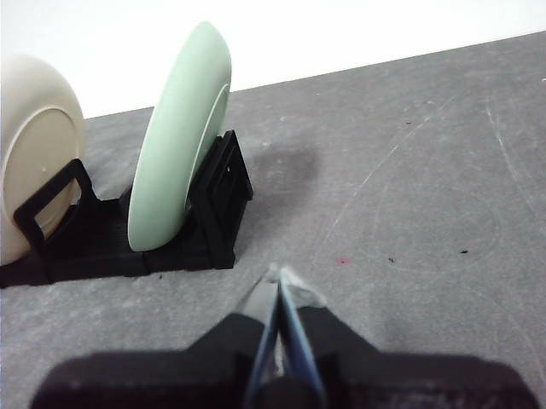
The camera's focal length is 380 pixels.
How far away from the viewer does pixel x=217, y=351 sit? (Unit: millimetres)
Approximately 59 millimetres.
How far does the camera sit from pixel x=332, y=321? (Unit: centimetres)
Maybe 9.3 centimetres.
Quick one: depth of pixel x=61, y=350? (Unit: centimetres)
I'd estimate 28.9 centimetres.
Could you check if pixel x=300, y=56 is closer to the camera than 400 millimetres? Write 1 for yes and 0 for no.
0
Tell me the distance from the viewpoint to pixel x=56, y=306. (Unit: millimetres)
I'd estimate 333 millimetres.
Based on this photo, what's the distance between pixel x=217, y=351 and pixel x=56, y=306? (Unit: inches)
Looks like 13.2 inches.
